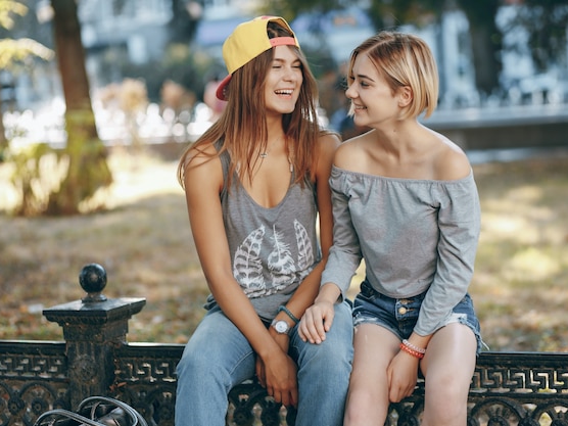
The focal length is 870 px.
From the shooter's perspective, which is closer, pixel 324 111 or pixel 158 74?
pixel 324 111

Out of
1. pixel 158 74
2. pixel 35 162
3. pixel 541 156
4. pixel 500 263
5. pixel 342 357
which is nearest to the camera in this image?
pixel 342 357

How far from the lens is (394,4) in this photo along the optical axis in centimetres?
1690

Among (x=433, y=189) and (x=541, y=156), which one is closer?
(x=433, y=189)

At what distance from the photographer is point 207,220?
310 cm

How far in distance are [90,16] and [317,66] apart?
1814 inches

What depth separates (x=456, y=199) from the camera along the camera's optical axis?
9.55ft

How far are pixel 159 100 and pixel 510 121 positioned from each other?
2015 cm

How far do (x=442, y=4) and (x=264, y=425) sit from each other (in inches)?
607

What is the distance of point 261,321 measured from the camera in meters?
3.03

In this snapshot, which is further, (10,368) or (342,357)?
(10,368)

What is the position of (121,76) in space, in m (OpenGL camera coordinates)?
(-7.51, 6.31, -40.29)

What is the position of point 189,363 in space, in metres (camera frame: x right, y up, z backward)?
(-0.31, -0.49, -2.86)

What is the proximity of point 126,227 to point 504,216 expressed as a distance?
4361 mm

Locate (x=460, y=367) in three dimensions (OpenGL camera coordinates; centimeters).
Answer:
(56, -49, -275)

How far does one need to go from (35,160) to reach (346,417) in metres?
8.64

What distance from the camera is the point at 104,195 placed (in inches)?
463

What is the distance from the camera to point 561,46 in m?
15.0

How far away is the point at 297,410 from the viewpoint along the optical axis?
9.50 ft

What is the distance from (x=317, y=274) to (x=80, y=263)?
5223 mm

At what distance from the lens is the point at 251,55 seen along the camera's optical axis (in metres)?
3.15

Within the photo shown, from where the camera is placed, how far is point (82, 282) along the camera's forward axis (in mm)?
3282

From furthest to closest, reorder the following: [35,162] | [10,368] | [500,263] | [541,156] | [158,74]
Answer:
[158,74], [541,156], [35,162], [500,263], [10,368]
